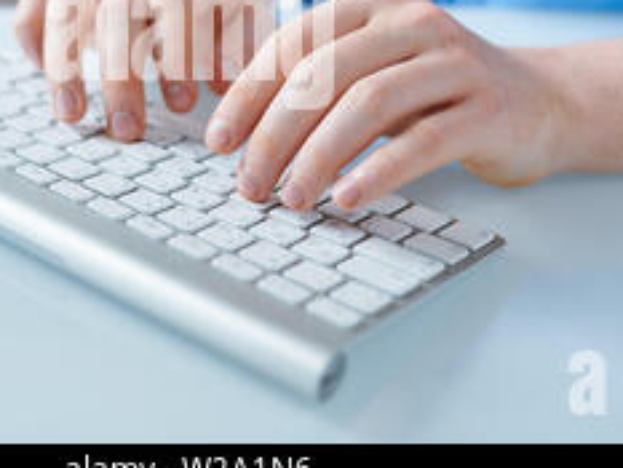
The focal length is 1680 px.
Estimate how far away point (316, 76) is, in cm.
66.4
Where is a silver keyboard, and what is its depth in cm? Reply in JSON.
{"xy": [177, 191], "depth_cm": 64.3}
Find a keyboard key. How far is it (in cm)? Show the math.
Position in the image: (378, 276)
Edges: (338, 266), (415, 287)
Apparent span = sqrt((415 - 338)^2 + (287 - 266)^2) = 80 px
Actual span: about 2.8 cm
Distance = focal length * actual span / apparent span = 1680 * 2.8 / 80 = 58.8 cm
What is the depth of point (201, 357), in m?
0.57
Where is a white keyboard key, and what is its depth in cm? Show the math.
Position in the image: (399, 258)
Edges: (359, 244), (442, 271)
Apparent span = sqrt((442 - 359)^2 + (271 - 244)^2) = 87 px
Actual span: about 3.1 cm
Distance = focal length * actual span / apparent span = 1680 * 3.1 / 87 = 59.9 cm
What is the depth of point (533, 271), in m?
0.63
